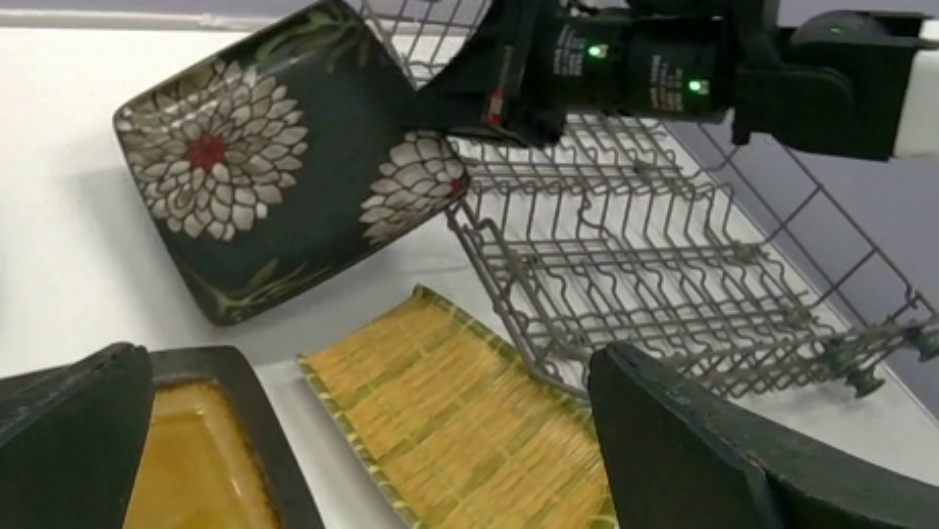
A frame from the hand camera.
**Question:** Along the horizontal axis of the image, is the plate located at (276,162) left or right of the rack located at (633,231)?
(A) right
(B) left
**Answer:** (B)

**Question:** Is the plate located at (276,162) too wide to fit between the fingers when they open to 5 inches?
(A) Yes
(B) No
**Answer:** (A)

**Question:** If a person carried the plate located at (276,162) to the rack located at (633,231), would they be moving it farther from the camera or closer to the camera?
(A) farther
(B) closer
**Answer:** (A)

